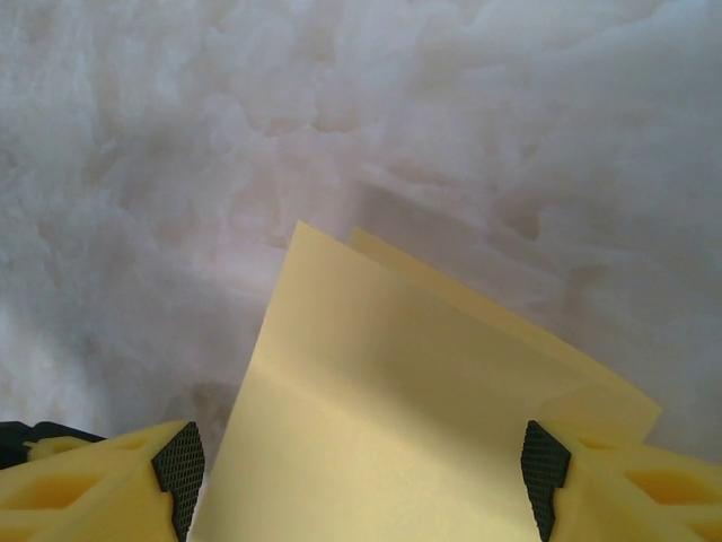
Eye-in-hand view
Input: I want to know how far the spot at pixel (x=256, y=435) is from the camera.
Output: 15.5 cm
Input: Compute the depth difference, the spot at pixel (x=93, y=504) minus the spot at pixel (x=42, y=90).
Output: -22.7 cm
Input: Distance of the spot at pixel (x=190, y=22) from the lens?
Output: 20.1 cm
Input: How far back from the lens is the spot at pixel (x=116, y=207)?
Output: 22.9 cm
